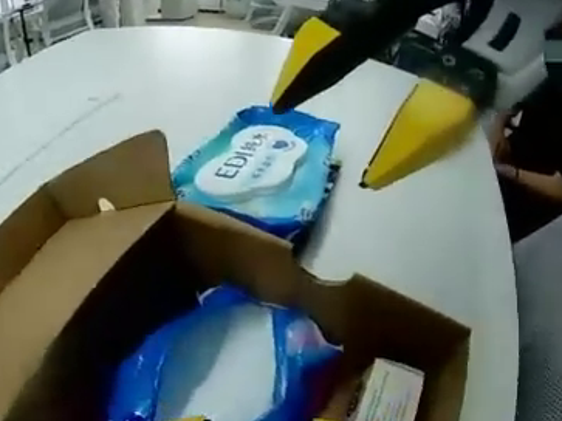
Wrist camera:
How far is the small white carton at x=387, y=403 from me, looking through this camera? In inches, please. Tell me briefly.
In camera coordinates, the small white carton at x=387, y=403 has a depth of 4.6 inches.

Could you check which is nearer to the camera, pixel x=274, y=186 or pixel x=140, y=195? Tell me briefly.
Pixel x=274, y=186 and pixel x=140, y=195 differ in depth, and the closer of them is pixel x=140, y=195.

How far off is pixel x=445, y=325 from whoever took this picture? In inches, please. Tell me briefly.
Looking through the camera, pixel x=445, y=325 is about 4.9 inches away.

